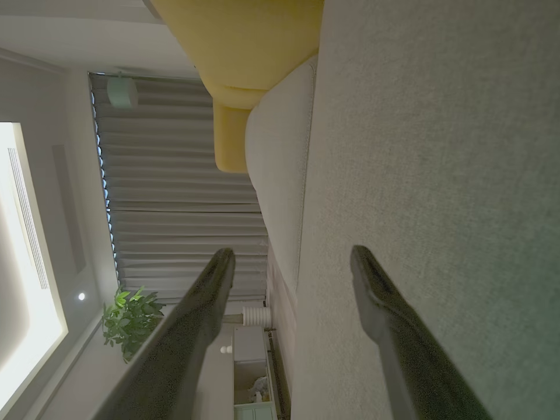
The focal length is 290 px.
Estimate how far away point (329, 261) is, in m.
0.27
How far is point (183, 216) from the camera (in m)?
3.70
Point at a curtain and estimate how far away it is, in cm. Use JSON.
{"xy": [182, 192], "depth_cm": 360.5}
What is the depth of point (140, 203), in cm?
357.2
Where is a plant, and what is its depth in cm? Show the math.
Location: (132, 318)
Edges: (109, 344), (147, 294)
Size in the image = √((147 - 109)² + (344 - 294)²) = 63 px
True size ≈ 68.4 cm
Depth = focal length × true size / size in the image = 290 × 68.4 / 63 = 314.9 cm
